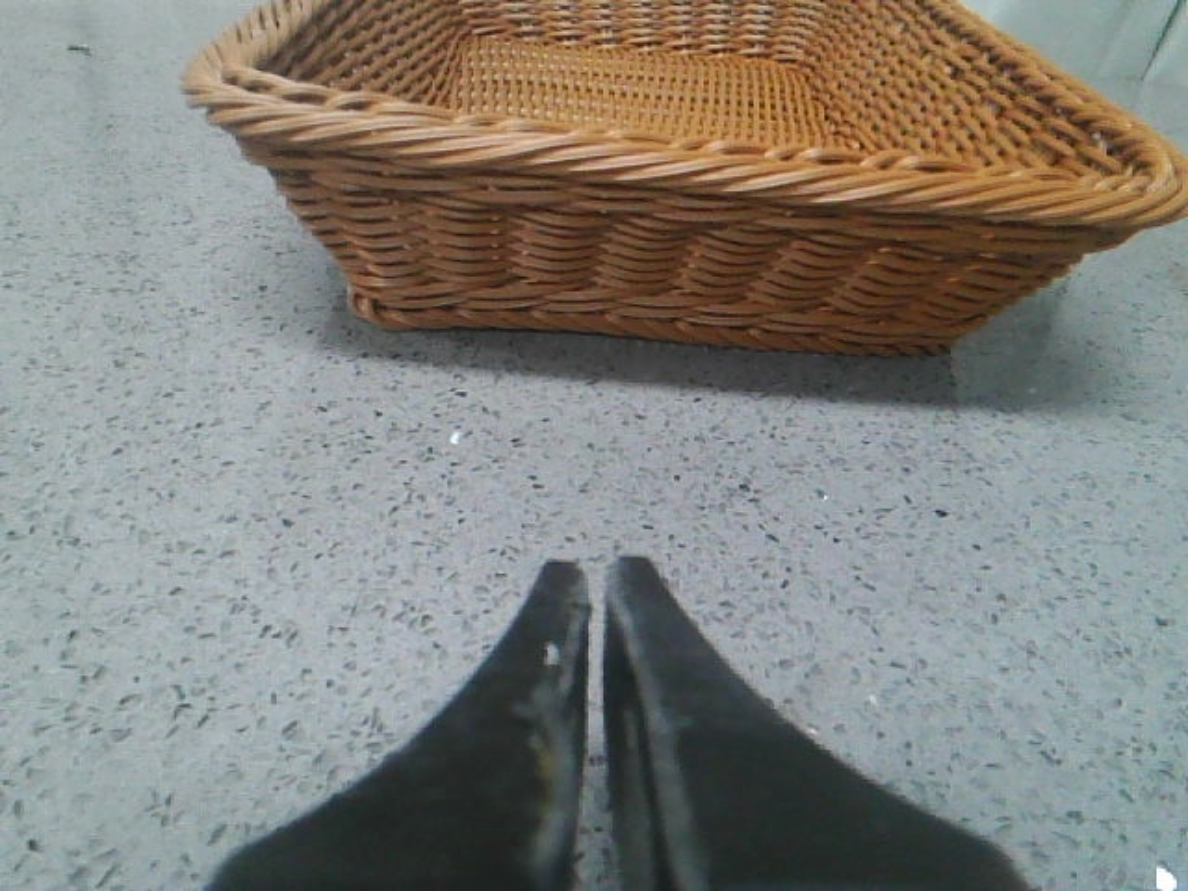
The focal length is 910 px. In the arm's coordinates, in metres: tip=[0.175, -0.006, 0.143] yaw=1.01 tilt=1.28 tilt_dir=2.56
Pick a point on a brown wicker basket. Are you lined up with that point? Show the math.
Brown wicker basket: at (708, 221)
Where the gripper would land, going straight down: (555, 839)
Offset right in the picture ≈ 0.025 m
Offset up in the picture ≈ 0.121 m
Picture right, in the arm's axes = (cos(yaw), sin(yaw)) = (cos(1.01), sin(1.01)) = (0.532, 0.847)
Picture up, in the arm's axes = (-sin(yaw), cos(yaw)) = (-0.847, 0.532)
Move = offset right * picture right + offset up * picture up = 0.025 * (0.532, 0.847) + 0.121 * (-0.847, 0.532) = (-0.089, 0.086) m
New position = tip + move = (0.175, -0.006) + (-0.089, 0.086) = (0.086, 0.080) m
Distance to move = sqrt((-0.089)^2 + 0.086^2) = 0.124 m
Lined up (within 0.02 m)? 0.124 >= 0.02, so no
